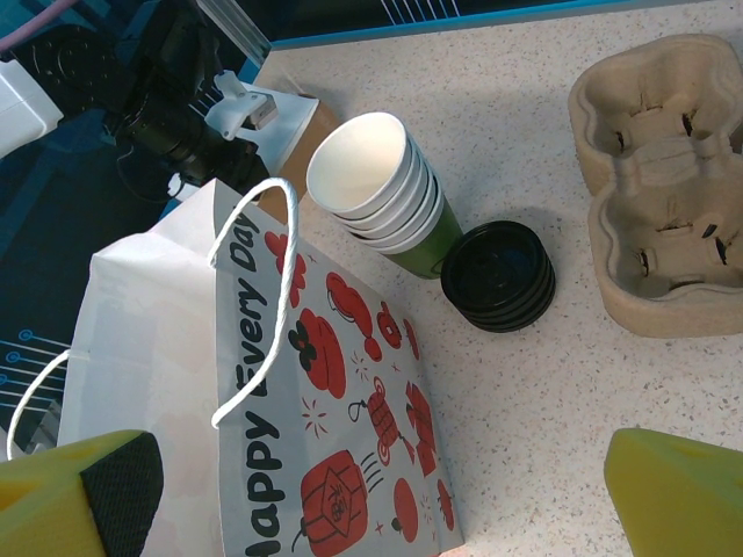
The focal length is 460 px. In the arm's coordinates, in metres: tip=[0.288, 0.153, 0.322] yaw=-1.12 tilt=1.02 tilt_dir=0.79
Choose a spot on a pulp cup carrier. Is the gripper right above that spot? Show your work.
Pulp cup carrier: pixel (662, 187)
Going straight down, the gripper lands at: (579, 495)
Error right in the image ~ 0.100 m
Error up in the image ~ 0.182 m
Image right, in the arm's axes = (cos(yaw), sin(yaw)) = (cos(-1.12), sin(-1.12)) = (0.436, -0.900)
Image up, in the arm's axes = (-sin(yaw), cos(yaw)) = (0.900, 0.436)
Move = error right * image right + error up * image up = 0.100 * (0.436, -0.900) + 0.182 * (0.900, 0.436) = (0.207, -0.011) m
Goal = tip + move = (0.288, 0.153) + (0.207, -0.011) = (0.495, 0.142) m
Distance to move = sqrt(0.207**2 + (-0.011)**2) = 0.207 m
Lined up (within 0.02 m)? 0.207 >= 0.02, so no
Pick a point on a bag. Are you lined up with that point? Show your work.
Bag: pixel (290, 383)
Going straight down, the gripper lands at: (579, 495)
Error right in the image ~ -0.103 m
Error up in the image ~ 0.050 m
Image right, in the arm's axes = (cos(yaw), sin(yaw)) = (cos(-1.12), sin(-1.12)) = (0.436, -0.900)
Image up, in the arm's axes = (-sin(yaw), cos(yaw)) = (0.900, 0.436)
Move = error right * image right + error up * image up = -0.103 * (0.436, -0.900) + 0.050 * (0.900, 0.436) = (0.000, 0.114) m
Goal = tip + move = (0.288, 0.153) + (0.000, 0.114) = (0.288, 0.267) m
Distance to move = sqrt(0.000**2 + 0.114**2) = 0.114 m
Lined up (within 0.02 m)? 0.114 >= 0.02, so no
